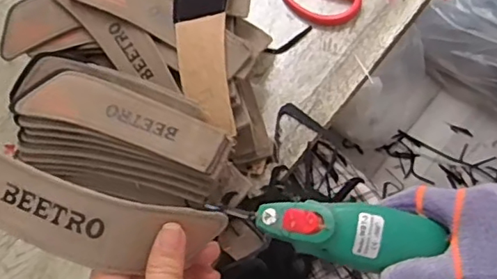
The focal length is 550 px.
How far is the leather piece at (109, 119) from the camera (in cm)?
43.9
